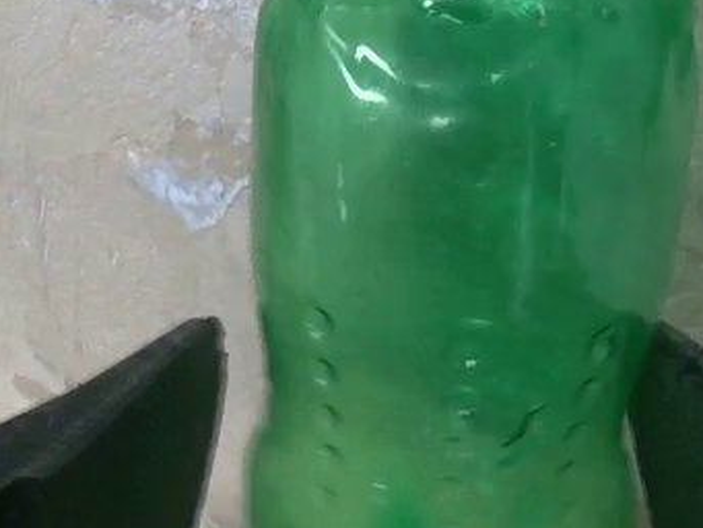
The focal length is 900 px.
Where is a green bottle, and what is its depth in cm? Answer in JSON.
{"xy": [473, 87], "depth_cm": 9.4}
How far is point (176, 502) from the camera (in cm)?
11.4
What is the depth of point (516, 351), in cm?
10.2
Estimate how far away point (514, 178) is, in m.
0.10
